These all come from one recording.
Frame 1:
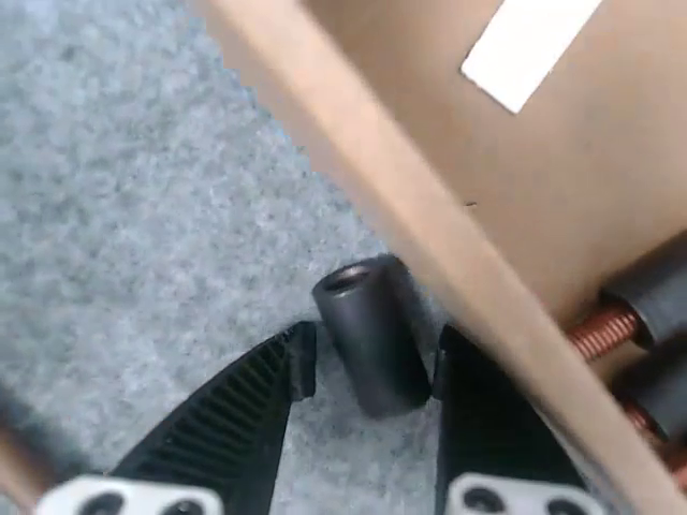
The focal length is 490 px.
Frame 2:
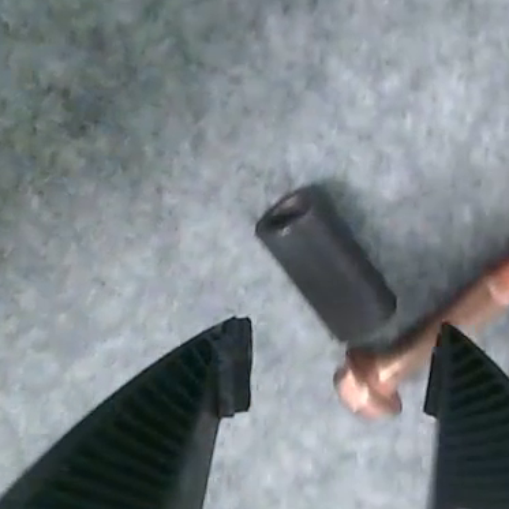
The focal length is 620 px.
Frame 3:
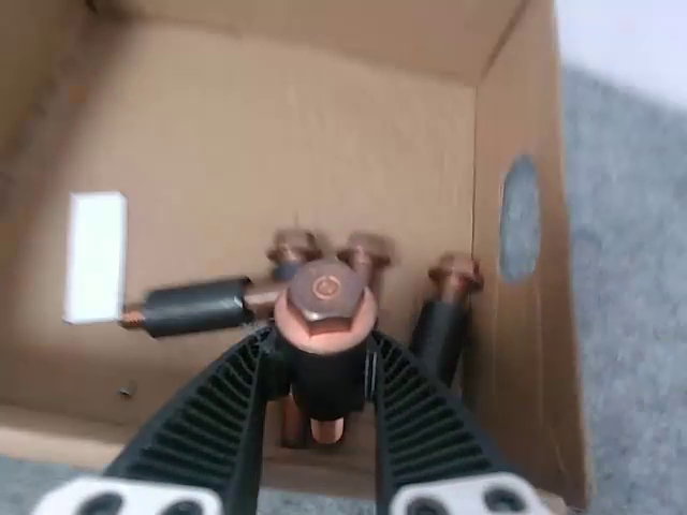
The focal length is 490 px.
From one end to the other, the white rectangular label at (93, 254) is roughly 2 inches.
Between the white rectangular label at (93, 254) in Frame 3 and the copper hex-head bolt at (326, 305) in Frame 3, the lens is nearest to the copper hex-head bolt.
